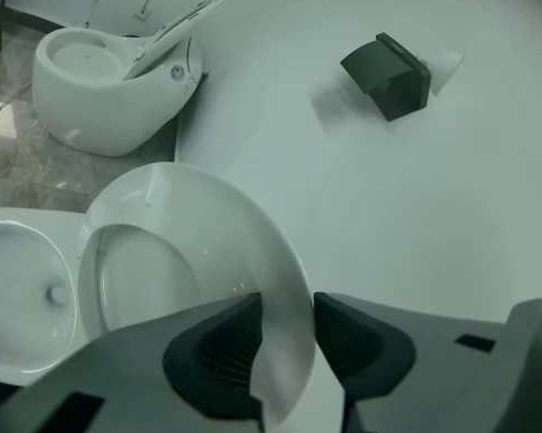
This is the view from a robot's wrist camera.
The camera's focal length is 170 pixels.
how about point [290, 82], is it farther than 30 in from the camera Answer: no
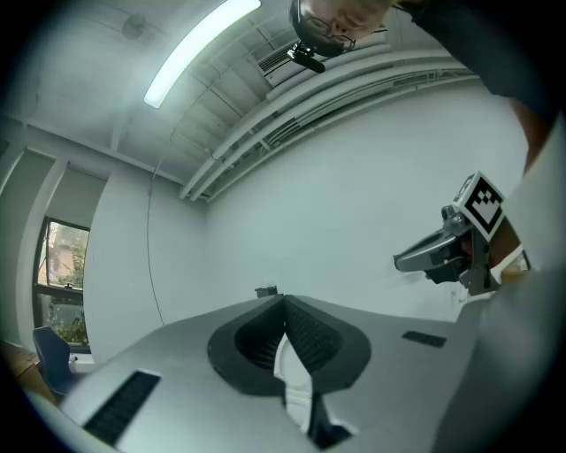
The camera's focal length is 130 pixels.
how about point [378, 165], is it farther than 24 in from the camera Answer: yes
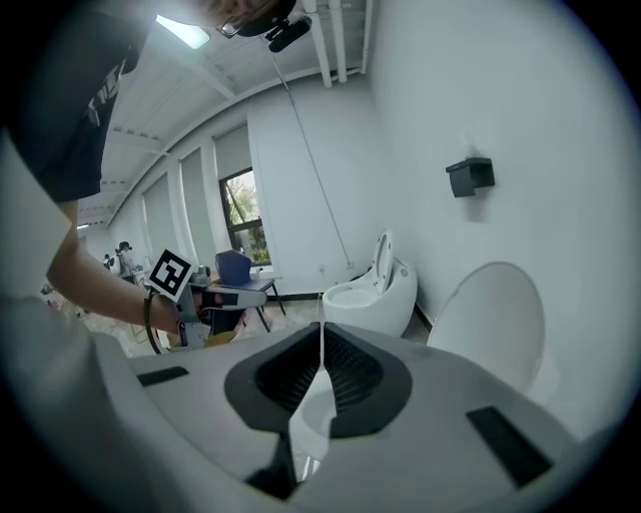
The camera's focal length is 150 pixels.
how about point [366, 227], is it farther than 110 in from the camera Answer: no
